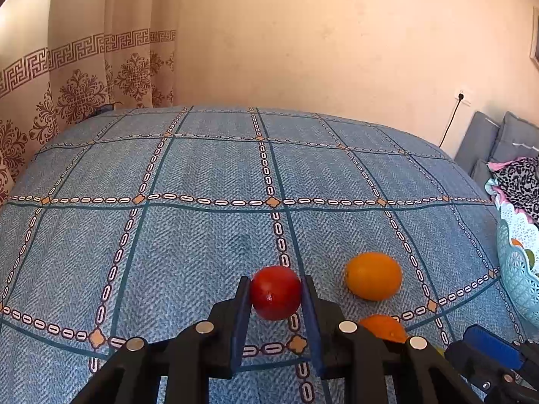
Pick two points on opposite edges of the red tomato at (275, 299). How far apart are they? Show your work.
Actual span ≈ 2.9 cm
Edges: (275, 265), (275, 321)
Span in pixels = 321 - 265 = 56 px
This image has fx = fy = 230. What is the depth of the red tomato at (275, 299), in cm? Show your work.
Depth = focal length * actual span / span in pixels = 230 * 2.9 / 56 = 11.9 cm
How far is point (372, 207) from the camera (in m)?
0.24
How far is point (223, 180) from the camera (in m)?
0.23
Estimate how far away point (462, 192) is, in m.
0.30
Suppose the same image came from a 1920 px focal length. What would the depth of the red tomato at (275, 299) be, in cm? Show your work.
Depth = focal length * actual span / span in pixels = 1920 * 2.9 / 56 = 99.4 cm
